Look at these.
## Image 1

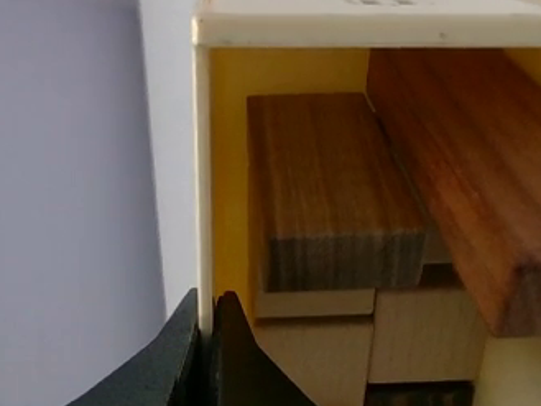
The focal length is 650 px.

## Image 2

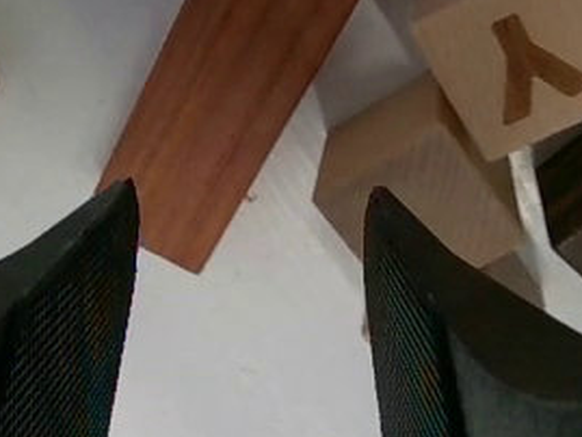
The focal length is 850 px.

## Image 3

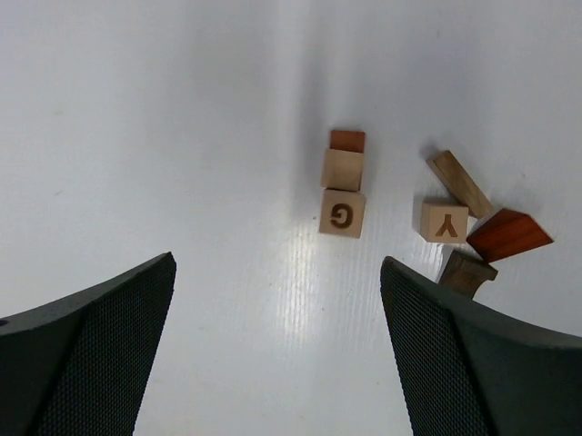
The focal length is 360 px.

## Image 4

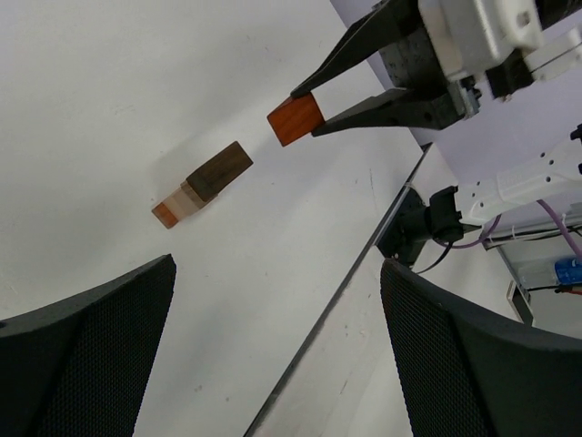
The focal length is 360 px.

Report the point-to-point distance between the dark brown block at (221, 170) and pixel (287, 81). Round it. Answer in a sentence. As the crow flies, the dark brown block at (221, 170) to pixel (287, 81) is 0.33 metres.
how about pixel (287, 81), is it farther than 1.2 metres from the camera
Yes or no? no
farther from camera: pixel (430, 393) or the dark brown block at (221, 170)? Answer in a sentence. Depth comparison of pixel (430, 393) and the dark brown block at (221, 170): the farther is the dark brown block at (221, 170).
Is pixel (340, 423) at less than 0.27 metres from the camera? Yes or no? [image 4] no
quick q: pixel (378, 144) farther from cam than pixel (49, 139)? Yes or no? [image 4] yes
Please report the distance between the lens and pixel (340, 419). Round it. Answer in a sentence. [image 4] From where the picture was taken, pixel (340, 419) is about 0.52 metres away.
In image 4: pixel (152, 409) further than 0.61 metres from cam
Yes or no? no
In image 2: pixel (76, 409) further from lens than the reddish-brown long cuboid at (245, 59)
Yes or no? no
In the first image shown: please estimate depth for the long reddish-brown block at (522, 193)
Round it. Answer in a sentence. The camera is separated from the long reddish-brown block at (522, 193) by 0.11 metres.
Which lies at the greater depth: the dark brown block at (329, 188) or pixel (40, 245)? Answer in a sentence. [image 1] Between the dark brown block at (329, 188) and pixel (40, 245), the more distant from the lens is pixel (40, 245).
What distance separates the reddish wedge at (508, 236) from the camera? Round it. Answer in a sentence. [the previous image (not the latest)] Along the camera's viewing axis, the reddish wedge at (508, 236) is 0.28 metres out.
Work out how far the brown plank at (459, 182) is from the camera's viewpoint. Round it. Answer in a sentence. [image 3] The z-distance from the camera to the brown plank at (459, 182) is 0.27 metres.
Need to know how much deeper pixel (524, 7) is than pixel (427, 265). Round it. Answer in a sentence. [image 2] From the camera, pixel (524, 7) is more distant than pixel (427, 265) by 0.03 metres.
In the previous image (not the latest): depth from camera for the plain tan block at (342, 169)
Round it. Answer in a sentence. Measured from the camera, the plain tan block at (342, 169) is 0.27 metres away.
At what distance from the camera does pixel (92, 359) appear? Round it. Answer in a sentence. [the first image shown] The depth of pixel (92, 359) is 0.59 metres.
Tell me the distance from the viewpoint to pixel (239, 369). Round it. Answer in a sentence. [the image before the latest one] The z-distance from the camera to pixel (239, 369) is 0.36 metres.
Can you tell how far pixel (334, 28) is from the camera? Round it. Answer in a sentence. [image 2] The estimated depth of pixel (334, 28) from the camera is 0.16 metres.
